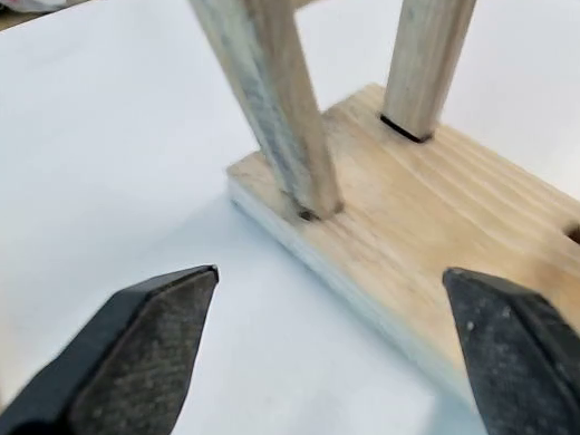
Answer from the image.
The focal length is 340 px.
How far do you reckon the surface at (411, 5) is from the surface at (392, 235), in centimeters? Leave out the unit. 11.4
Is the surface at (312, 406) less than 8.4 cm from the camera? no
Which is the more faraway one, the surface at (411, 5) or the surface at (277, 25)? surface at (411, 5)
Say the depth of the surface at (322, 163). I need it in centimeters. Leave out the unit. 14.6
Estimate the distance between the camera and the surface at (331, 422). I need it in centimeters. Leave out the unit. 14.7
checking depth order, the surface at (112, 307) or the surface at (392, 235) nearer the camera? surface at (112, 307)
